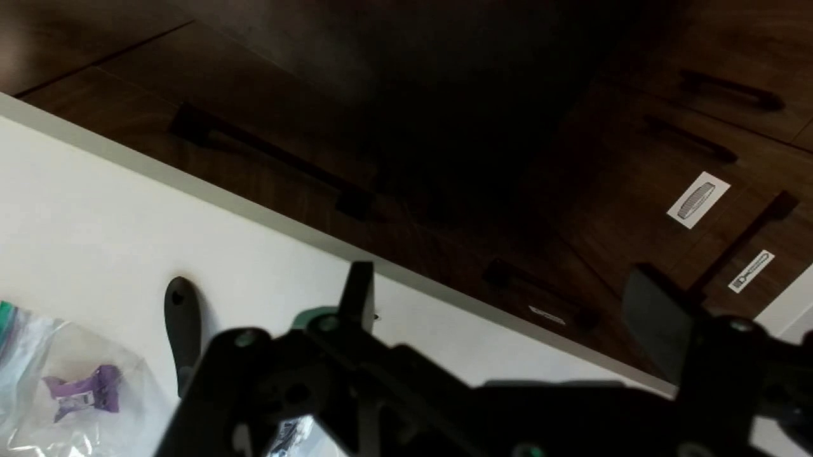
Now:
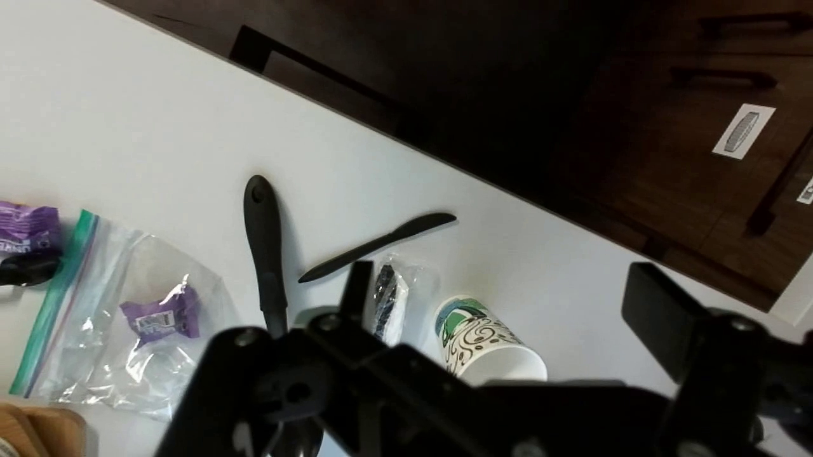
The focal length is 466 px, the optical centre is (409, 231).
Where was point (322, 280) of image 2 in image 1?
hidden
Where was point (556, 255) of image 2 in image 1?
[476, 347]
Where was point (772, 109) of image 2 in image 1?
[727, 185]
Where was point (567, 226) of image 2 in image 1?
[489, 324]
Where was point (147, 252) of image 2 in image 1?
[68, 338]
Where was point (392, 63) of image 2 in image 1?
[374, 62]
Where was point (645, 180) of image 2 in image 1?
[603, 223]
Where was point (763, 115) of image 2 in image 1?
[718, 189]
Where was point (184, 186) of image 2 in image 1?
[105, 283]
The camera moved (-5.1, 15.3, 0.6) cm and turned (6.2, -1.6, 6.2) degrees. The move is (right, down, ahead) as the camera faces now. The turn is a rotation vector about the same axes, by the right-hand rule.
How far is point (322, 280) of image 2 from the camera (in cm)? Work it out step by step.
Same point in image 1: hidden, so can't triangulate
Estimated depth ~ 45.4 cm
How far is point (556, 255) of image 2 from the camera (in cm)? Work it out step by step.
Same point in image 1: (476, 347)
Lens distortion: small
Without the rotation = (476, 347) rotated by (-6.2, 1.6, -6.2) degrees = (507, 394)
Shift in y = 394 - 255 = 139 px
Pixels from centre = 394 - 231 = 163 px
Depth = (focal length * move down - pixels from centre * move ahead) / shift = (466 * 15.3 - 163 * 0.6) / 139 = (7129.8 - 97.8) / 139 = 7032 / 139 = 50.6 cm
